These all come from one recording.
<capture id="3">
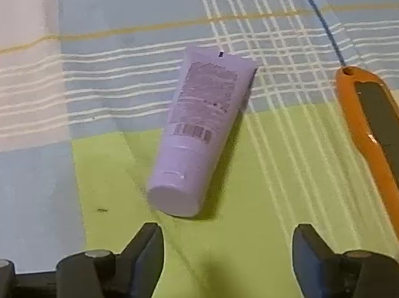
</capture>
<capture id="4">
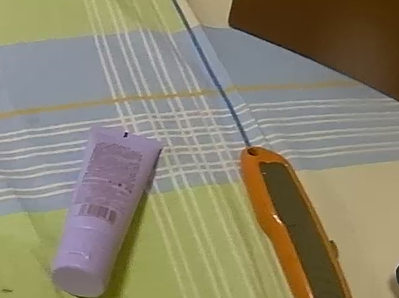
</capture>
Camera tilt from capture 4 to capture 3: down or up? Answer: down
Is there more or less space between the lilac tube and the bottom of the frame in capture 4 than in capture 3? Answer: less
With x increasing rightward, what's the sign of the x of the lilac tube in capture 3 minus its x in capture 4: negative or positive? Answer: positive
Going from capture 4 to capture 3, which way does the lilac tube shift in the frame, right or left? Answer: right
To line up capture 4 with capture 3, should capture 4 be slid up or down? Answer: up
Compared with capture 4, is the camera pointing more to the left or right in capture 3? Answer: left
